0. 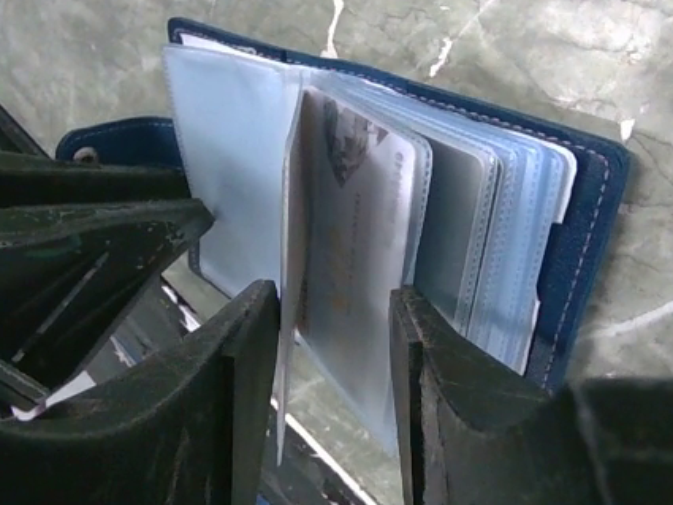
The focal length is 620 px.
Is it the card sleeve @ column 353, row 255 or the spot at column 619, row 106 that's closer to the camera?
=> I'd say the spot at column 619, row 106.
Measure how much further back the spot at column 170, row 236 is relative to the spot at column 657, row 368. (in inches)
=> Approximately 3.1 inches.
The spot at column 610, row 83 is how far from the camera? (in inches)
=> It's 5.0 inches away.
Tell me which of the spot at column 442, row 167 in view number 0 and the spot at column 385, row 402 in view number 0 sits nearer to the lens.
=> The nearer one is the spot at column 442, row 167 in view number 0.
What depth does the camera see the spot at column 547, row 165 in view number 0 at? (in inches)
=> 5.3 inches, roughly.
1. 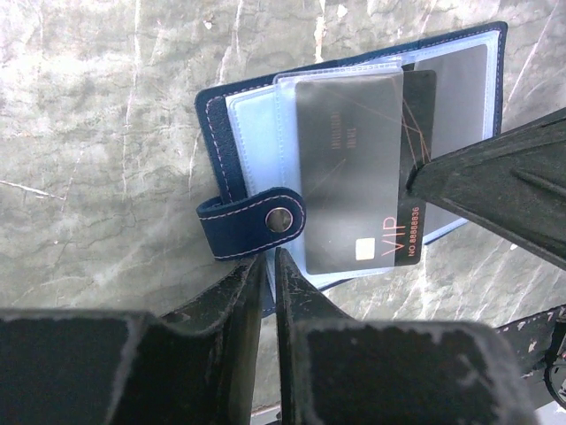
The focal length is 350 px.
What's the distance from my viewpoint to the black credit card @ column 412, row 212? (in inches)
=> 6.0 inches.
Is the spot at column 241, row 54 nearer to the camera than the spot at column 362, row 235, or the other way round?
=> The spot at column 241, row 54, I think.
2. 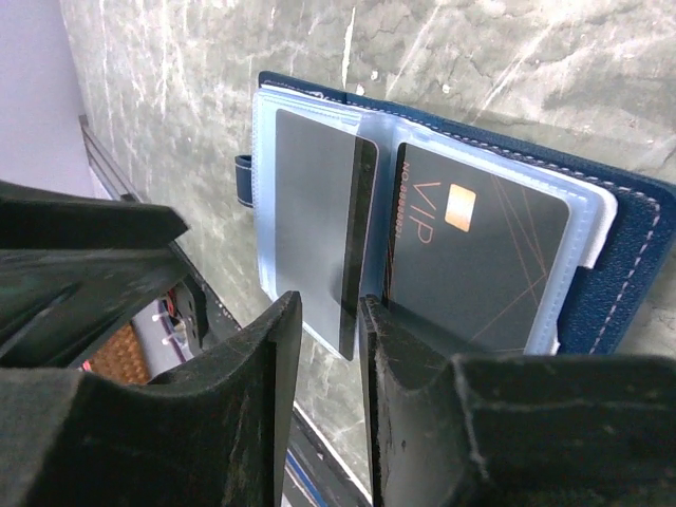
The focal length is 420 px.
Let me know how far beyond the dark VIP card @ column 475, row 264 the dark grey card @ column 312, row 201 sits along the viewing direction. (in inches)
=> The dark grey card @ column 312, row 201 sits 1.7 inches further back.
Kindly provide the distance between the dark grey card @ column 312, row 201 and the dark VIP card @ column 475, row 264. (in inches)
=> Roughly 2.6 inches in a straight line.
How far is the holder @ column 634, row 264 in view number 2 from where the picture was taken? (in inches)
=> Depth: 3.3 inches.
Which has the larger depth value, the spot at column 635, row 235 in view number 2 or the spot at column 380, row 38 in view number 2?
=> The spot at column 380, row 38 in view number 2 is more distant.
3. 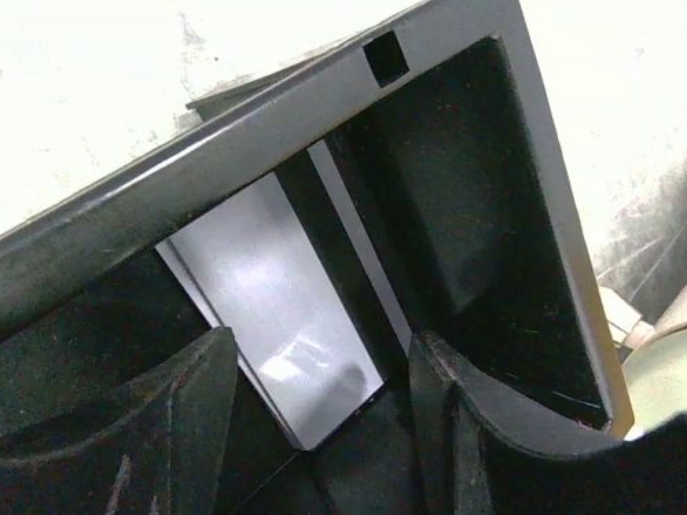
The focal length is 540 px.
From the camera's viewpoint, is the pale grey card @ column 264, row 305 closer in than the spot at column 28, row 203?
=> Nope.
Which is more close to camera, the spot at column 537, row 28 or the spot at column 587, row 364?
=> The spot at column 587, row 364, it seems.
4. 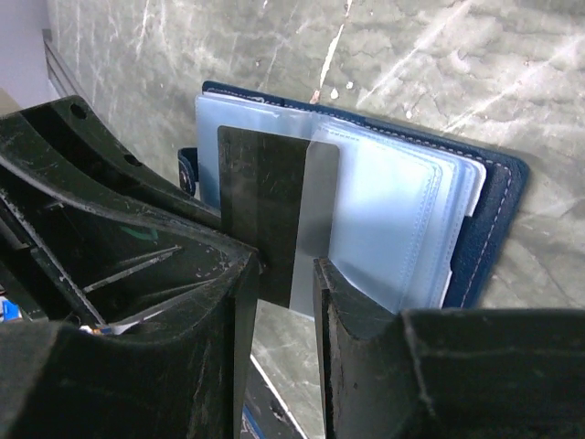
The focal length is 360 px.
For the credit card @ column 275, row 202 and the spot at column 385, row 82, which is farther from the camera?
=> The credit card @ column 275, row 202 is farther.
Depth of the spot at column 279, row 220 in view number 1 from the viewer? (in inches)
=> Maybe 4.9 inches.
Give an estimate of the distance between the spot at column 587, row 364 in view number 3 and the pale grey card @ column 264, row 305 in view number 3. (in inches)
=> roughly 3.5 inches
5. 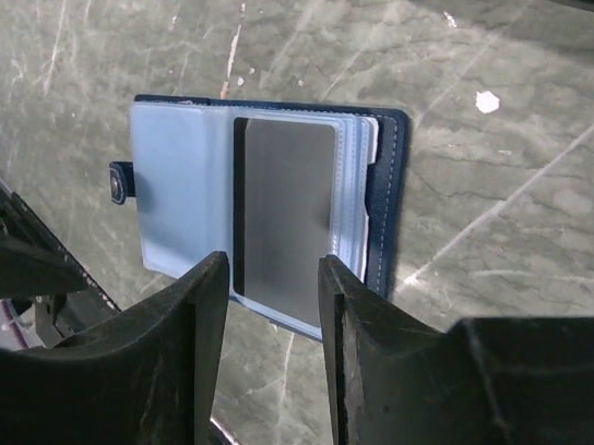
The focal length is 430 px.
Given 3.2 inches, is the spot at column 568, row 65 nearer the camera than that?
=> Nope.
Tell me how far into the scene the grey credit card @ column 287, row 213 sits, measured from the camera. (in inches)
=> It's about 7.2 inches away.
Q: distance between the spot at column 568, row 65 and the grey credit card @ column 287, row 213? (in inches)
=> Roughly 4.4 inches in a straight line.
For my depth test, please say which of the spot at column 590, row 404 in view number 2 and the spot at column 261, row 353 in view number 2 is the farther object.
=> The spot at column 261, row 353 in view number 2 is the more distant one.
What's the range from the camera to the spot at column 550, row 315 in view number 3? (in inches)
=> Roughly 5.2 inches from the viewpoint.
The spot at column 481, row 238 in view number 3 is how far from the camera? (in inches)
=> The depth is 5.3 inches.
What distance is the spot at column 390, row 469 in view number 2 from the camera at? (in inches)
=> Looks like 2.6 inches.
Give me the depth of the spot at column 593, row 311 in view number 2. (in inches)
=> Looks like 3.5 inches.
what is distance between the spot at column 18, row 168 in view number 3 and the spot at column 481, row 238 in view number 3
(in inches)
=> Around 4.4 inches, point to point.
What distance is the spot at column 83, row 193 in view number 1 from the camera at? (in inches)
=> About 4.6 inches.
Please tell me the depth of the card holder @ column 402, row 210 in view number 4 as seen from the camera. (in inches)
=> Roughly 4.8 inches.
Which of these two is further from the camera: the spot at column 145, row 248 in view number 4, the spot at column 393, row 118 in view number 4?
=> The spot at column 145, row 248 in view number 4 is the more distant one.
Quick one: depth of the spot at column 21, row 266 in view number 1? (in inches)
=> I'd estimate 4.6 inches.
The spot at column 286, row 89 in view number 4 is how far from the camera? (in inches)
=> I'd say 6.6 inches.
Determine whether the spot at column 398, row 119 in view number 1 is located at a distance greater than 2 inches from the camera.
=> Yep.
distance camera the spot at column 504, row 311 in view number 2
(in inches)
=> 4.1 inches.
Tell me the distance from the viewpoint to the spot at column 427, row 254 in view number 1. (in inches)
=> Depth: 8.0 inches.
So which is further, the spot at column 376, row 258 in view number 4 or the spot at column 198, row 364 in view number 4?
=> The spot at column 376, row 258 in view number 4 is further away.
